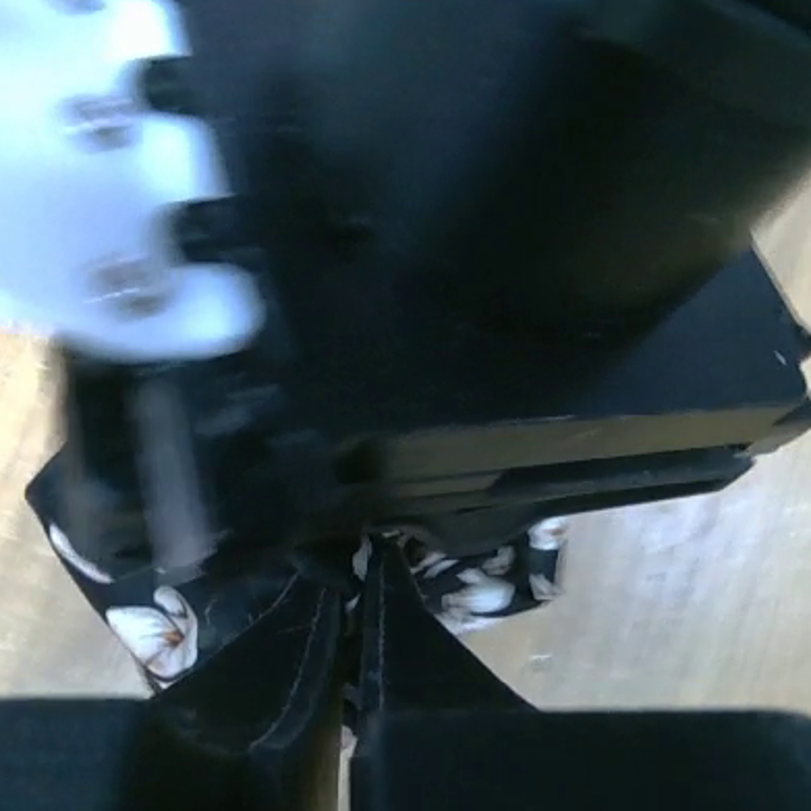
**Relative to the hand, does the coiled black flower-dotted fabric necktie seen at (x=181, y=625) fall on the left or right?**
left

